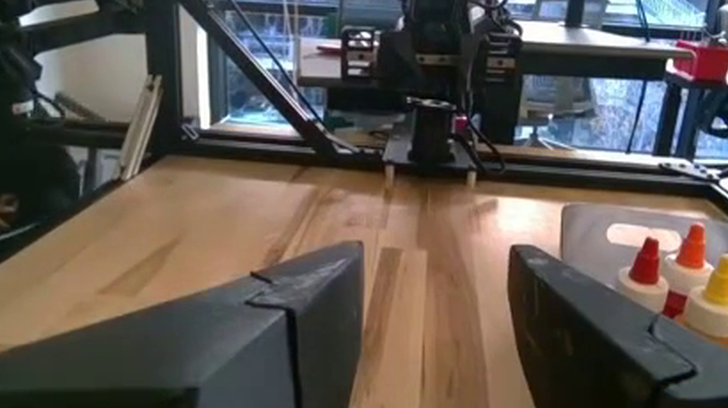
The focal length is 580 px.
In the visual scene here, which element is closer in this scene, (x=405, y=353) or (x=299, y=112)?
(x=405, y=353)

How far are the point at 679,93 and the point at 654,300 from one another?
251.5 centimetres

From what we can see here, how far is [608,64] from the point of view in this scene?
1060mm

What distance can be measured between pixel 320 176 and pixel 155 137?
226 millimetres

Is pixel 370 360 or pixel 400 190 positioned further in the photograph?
pixel 400 190

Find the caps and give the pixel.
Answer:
(716, 286)

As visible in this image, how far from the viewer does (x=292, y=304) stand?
0.253ft

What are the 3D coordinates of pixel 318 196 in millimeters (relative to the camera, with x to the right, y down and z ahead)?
(-52, -10, 682)

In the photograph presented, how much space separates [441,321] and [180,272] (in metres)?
0.224

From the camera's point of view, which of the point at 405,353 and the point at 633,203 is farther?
the point at 633,203

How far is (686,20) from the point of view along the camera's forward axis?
3.126m

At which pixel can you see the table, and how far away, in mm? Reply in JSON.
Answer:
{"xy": [210, 247], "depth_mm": 544}

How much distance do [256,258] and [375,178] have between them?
0.256 metres

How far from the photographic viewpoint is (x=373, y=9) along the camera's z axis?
296.2 cm

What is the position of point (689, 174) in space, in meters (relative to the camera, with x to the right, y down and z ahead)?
(0.442, -0.040, 0.757)

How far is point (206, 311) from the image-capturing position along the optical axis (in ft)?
0.224

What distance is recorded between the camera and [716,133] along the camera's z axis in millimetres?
2529

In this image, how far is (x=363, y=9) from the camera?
2.971 metres

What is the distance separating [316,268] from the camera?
0.094 meters
